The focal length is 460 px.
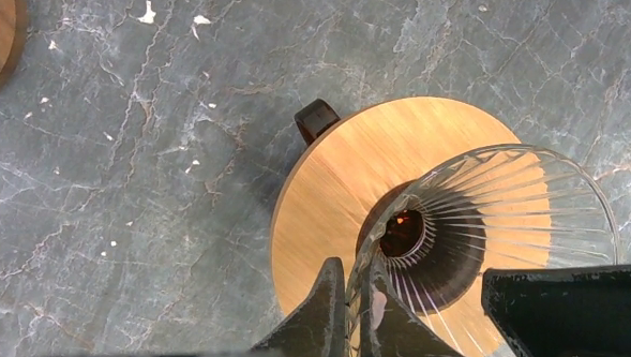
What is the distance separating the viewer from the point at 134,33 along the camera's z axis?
242 mm

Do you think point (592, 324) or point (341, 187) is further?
point (341, 187)

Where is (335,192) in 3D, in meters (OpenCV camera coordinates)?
(0.008, 0.005, 0.170)

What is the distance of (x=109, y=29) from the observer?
240mm

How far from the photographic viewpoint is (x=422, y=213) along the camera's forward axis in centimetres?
19.1

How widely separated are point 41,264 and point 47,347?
4.7cm

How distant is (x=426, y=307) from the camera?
18.6 centimetres

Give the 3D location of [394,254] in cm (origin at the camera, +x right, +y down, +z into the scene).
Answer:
(3.5, 3.3, 19.9)

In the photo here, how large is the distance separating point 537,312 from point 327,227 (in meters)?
0.08

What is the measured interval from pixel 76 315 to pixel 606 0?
1.197ft

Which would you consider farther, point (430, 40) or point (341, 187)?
point (430, 40)

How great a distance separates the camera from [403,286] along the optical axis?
19.1 cm

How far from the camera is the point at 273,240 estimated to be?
16.8cm

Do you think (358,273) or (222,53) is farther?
(222,53)

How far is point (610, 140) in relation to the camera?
0.30m

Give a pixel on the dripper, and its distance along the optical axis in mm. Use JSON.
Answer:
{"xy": [498, 197], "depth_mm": 181}

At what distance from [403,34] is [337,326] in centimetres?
21.2

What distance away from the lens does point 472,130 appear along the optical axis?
0.585ft
